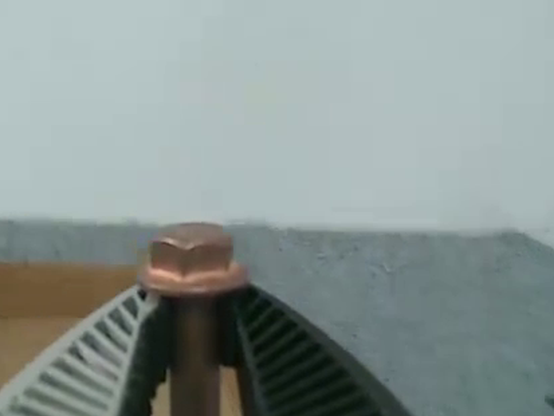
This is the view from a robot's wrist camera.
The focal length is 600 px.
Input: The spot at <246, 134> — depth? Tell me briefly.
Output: From where the picture was taken, the spot at <246, 134> is about 55.5 centimetres away.
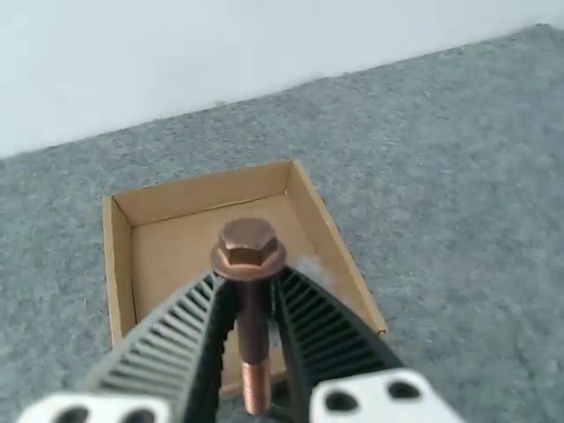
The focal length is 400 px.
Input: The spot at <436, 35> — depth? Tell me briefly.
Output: From where the picture was taken, the spot at <436, 35> is about 56.0 centimetres away.
